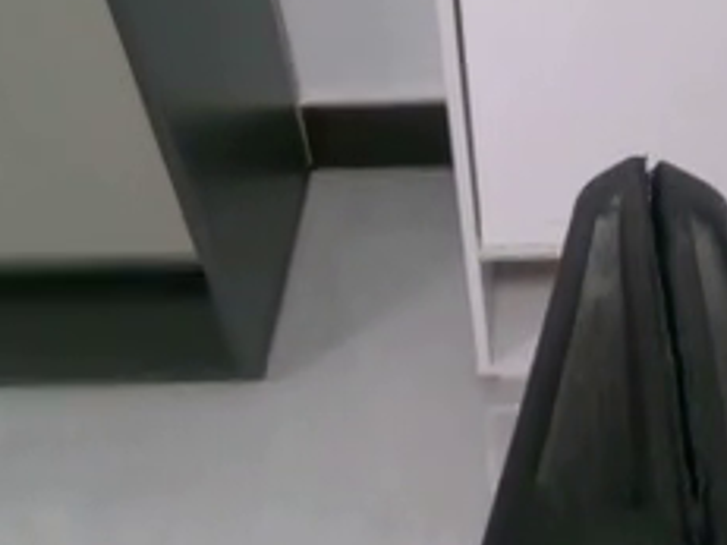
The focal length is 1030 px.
Who is nearer to the camera, the surface at 391,181 or the surface at 162,263? -> surface at 162,263
Distance of the surface at 542,218 from the lens in millimeters? Digits only. -> 667
How far back from the lens is the surface at 413,20 in millimeters? Digits only. -> 885
How far is the surface at 527,118 from where the picture was taken in millimeters? Digits only. -> 612
Along the viewing direction, how far away is the surface at 130,133 in millimeters? Digits only. -> 653
Find the depth of the surface at 668,26. (in millimeters) Digits only. -> 556
